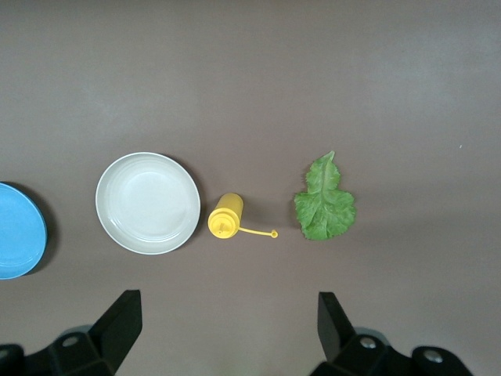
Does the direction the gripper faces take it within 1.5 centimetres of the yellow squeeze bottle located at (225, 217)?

No.

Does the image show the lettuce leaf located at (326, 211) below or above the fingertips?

The lettuce leaf located at (326, 211) appears above the fingertips in the image.

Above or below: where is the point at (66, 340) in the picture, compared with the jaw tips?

In the picture, the point at (66, 340) is below the jaw tips.

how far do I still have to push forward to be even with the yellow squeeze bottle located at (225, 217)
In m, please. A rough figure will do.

0.28 metres from the fingertips.

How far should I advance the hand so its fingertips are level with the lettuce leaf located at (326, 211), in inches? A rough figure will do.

16 inches forward.

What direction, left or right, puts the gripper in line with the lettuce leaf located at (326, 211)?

Right!

